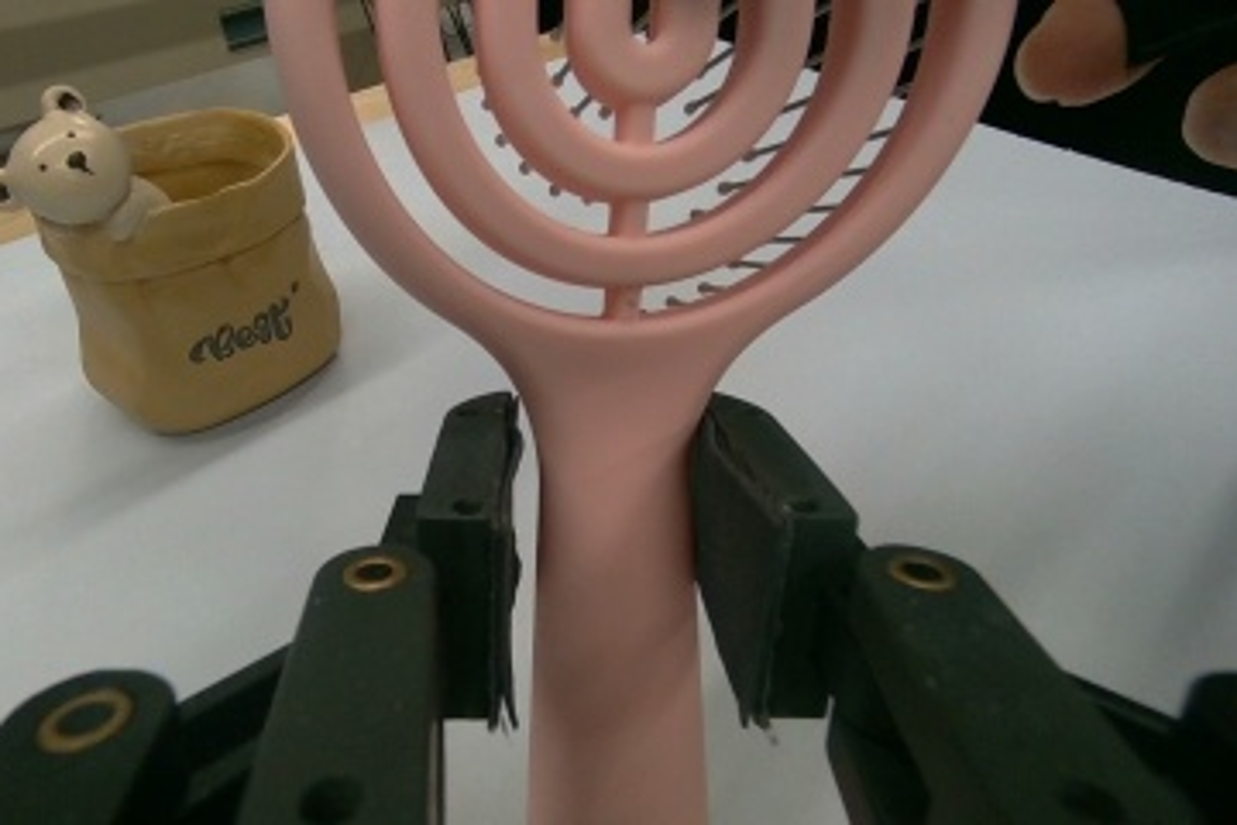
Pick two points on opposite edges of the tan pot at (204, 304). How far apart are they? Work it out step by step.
Actual span ≈ 10.1 cm
Opposite edges: (147, 121), (232, 418)
Apparent span = √((232 − 147)² + (418 − 121)²) = 309 px
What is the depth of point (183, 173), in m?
0.252
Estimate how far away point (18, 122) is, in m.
1.203
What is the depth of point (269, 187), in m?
0.214
